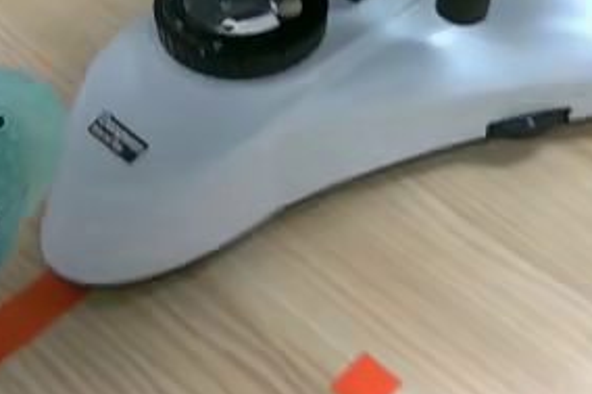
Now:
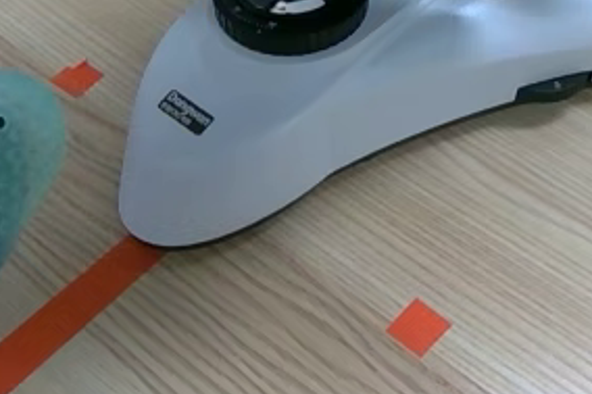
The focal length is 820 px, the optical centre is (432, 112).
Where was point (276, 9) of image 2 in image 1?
[223, 28]
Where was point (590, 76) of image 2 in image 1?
[567, 113]
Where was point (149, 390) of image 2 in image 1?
out of view
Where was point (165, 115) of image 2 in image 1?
[95, 140]
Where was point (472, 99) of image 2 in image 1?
[437, 133]
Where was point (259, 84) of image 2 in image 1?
[200, 110]
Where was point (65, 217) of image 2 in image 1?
out of view
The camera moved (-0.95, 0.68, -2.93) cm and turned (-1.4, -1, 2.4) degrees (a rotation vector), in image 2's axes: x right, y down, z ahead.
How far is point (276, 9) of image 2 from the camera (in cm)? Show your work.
Same point in image 1: (223, 28)
Lens distortion: small
Without the rotation = (223, 28) rotated by (1.4, 1, -2.4) degrees = (234, 17)
Shift in x = 234 − 276 = -42 px
Pixels from centre = 234 − 432 = -198 px
Depth = (focal length × move right − pixels from centre × move ahead) / shift = (820 × (-0.95) − (-198) × (-2.93)) / (-42) = (-779 − 580.14) / (-42) = -1359.14 / (-42) = 32.4 cm
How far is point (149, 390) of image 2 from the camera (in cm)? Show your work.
Same point in image 1: out of view, so can't triangulate
Depth by eye ≈ 30.8 cm
